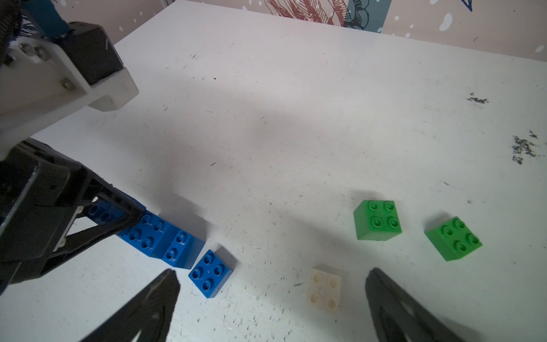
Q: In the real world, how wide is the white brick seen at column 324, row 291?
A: 3.2 cm or so.
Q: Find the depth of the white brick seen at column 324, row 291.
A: Maybe 18.5 cm.
